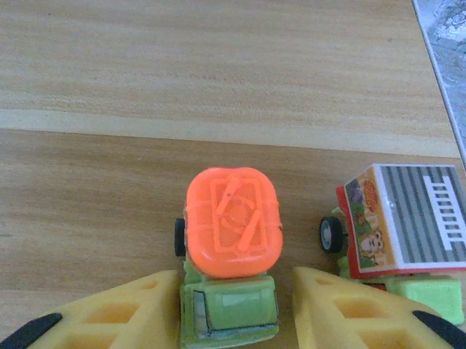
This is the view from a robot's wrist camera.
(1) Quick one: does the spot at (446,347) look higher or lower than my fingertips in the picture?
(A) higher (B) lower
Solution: B
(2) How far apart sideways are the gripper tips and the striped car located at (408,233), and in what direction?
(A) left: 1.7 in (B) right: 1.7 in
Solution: B
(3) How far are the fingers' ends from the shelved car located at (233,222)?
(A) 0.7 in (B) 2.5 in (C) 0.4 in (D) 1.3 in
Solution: D
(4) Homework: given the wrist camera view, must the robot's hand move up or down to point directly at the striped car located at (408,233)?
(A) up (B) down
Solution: A
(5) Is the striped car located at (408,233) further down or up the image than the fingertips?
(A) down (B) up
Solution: B
